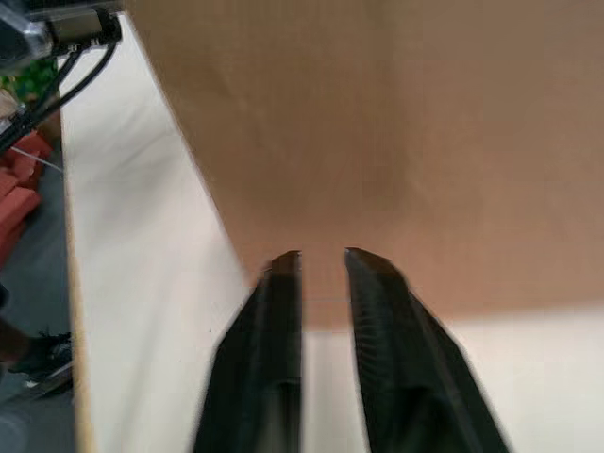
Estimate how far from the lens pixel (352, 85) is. 84 millimetres.
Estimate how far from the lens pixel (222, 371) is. 65 millimetres.
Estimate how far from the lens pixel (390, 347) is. 65 millimetres.
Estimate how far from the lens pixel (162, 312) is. 192 millimetres.
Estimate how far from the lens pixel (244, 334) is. 69 millimetres.
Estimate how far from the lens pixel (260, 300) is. 73 millimetres.
